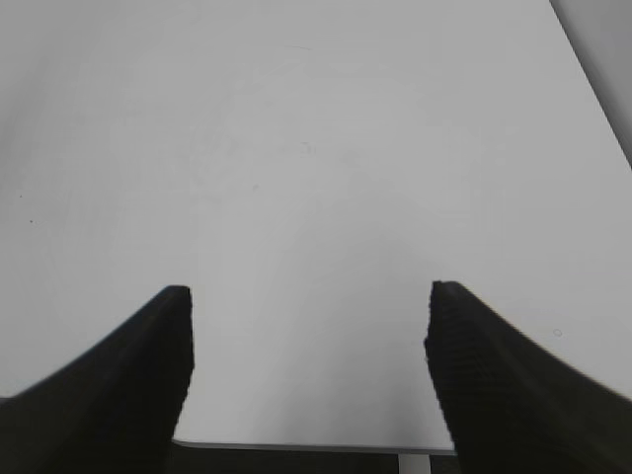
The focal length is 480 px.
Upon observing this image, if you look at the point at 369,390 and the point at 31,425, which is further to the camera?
the point at 369,390

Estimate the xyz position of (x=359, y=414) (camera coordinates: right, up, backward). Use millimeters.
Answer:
(28, -130, -324)

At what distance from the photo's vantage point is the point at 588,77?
550mm

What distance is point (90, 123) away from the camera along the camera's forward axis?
488mm

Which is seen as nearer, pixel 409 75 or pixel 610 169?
pixel 610 169

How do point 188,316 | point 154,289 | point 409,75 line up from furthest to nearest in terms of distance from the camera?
point 409,75
point 154,289
point 188,316

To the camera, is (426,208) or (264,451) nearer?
(264,451)

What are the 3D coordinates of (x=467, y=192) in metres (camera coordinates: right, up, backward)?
(0.134, 0.024, -0.437)

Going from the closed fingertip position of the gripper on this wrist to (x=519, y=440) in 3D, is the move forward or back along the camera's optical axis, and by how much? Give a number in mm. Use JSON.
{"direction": "back", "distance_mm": 46}

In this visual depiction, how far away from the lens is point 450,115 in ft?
1.631

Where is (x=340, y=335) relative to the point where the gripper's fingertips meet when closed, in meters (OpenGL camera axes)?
(0.017, -0.060, -0.235)

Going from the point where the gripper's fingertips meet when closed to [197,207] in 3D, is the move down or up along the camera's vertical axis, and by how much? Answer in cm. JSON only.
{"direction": "up", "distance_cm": 3.5}

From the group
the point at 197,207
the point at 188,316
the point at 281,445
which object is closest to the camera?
the point at 188,316

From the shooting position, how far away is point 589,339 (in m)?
0.356

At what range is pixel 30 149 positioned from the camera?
0.468 m

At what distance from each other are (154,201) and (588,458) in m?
0.415

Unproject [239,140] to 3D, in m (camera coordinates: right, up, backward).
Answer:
(-0.077, 0.077, -0.475)

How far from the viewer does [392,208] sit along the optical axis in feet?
1.398

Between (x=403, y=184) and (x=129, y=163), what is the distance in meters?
0.256

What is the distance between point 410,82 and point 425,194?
0.156m

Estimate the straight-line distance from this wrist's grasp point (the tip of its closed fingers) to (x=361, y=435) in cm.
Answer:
22.9

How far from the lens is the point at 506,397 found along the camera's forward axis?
8.0 cm

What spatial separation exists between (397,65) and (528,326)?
12.52 inches

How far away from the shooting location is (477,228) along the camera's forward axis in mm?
413

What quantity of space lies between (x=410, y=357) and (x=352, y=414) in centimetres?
5.8

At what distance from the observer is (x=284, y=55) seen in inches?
21.85
